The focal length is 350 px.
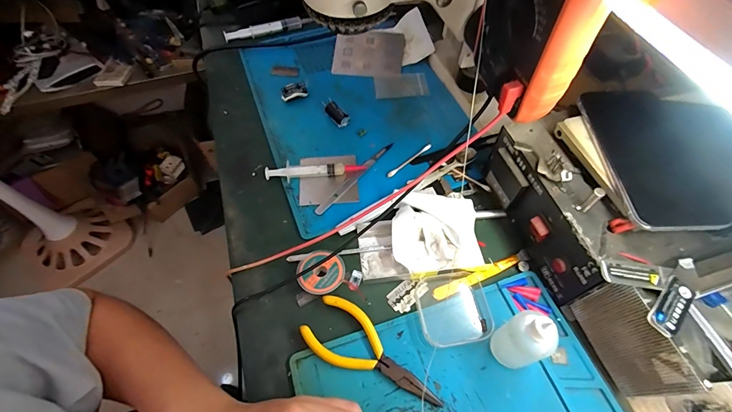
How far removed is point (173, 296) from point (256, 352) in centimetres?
95.4

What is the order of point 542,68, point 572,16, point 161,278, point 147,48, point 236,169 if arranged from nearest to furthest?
point 572,16 → point 542,68 → point 236,169 → point 147,48 → point 161,278

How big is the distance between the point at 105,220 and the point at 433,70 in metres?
1.221

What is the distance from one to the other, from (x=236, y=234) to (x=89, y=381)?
166mm

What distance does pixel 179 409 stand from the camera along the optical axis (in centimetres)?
27.0

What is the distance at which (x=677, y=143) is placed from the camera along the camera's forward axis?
13.11 inches

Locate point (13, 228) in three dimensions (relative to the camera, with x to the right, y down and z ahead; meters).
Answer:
(-1.146, 0.073, 1.151)

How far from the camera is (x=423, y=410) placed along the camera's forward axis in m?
0.290

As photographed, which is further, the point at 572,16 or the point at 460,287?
the point at 460,287

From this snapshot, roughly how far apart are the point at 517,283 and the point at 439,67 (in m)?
0.325

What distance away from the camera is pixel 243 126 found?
0.452 m

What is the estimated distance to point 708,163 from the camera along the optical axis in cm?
31.7

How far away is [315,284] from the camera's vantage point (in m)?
0.337

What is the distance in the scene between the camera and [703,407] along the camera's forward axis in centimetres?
28.5

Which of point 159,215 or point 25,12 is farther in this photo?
point 159,215

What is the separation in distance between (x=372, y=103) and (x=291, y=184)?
162 millimetres

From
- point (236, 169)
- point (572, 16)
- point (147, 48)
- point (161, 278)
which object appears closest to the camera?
point (572, 16)

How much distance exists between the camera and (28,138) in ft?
3.757

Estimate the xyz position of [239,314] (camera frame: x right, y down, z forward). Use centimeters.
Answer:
(-11.9, 10.2, 33.2)

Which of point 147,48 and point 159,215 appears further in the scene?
point 159,215

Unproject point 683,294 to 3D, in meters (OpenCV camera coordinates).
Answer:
(0.225, 0.063, 0.251)

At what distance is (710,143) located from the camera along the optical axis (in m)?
0.316

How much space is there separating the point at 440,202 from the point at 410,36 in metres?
0.280
